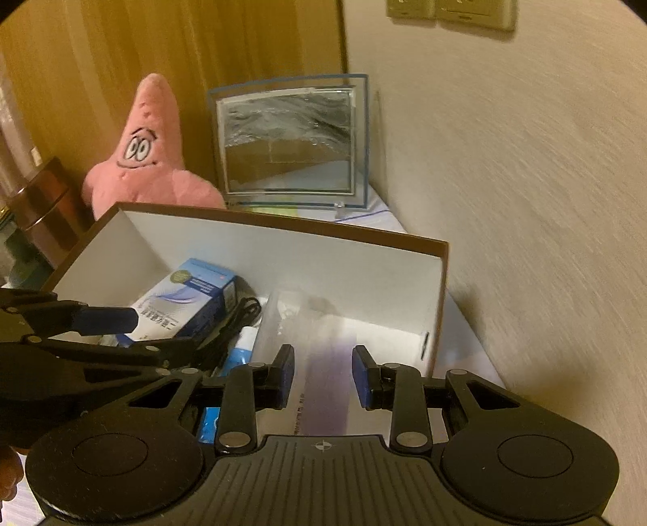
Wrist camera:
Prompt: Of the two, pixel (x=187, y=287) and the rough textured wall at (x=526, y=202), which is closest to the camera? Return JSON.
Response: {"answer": "rough textured wall at (x=526, y=202)"}

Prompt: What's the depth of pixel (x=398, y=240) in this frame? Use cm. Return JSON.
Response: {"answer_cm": 19.2}

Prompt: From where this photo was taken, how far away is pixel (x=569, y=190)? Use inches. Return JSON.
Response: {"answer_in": 4.9}

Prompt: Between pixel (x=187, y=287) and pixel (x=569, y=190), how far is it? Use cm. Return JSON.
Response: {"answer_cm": 30.9}

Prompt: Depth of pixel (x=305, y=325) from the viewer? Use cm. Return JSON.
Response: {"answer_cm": 28.3}

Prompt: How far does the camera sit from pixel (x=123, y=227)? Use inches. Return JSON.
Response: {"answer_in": 11.4}

